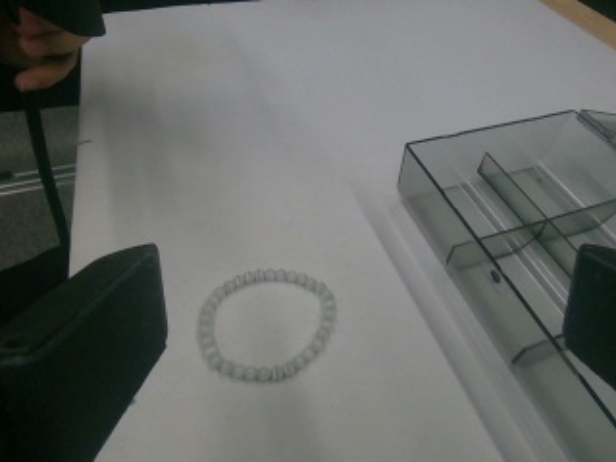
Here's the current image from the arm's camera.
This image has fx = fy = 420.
Q1. If I'm looking through this camera, how far away is the spot at 18,399? Answer in a sentence.
A1. In this image, the depth of the spot at 18,399 is roughly 5.4 cm.

Q2. If I'm looking through this camera, how far away is the spot at 208,326? Answer in a sentence.
A2. In this image, the depth of the spot at 208,326 is roughly 20.7 cm.

Q3. If I'm looking through this camera, how far away is the spot at 66,382? Answer in a sentence.
A3. In this image, the depth of the spot at 66,382 is roughly 6.0 cm.

Q4. If I'm looking through this camera, how far away is the spot at 233,230? Answer in a sentence.
A4. In this image, the depth of the spot at 233,230 is roughly 24.9 cm.

